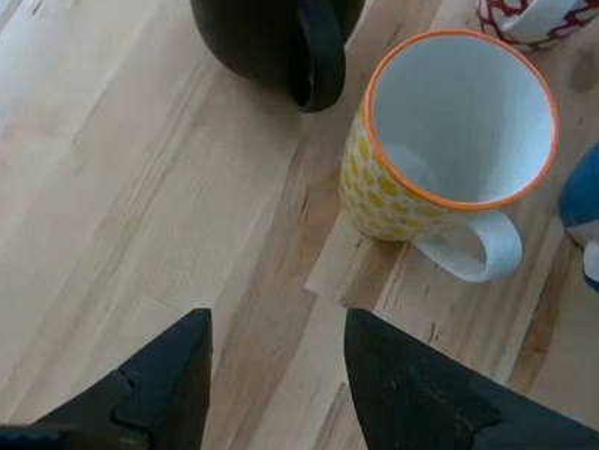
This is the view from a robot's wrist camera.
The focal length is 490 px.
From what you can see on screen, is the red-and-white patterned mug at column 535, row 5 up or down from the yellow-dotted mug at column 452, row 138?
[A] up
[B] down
[A]
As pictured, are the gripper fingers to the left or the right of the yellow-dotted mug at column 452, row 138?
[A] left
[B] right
[A]
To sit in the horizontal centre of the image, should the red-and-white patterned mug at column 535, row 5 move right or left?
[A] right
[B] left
[B]
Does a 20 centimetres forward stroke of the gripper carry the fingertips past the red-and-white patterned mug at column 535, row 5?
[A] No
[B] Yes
[B]
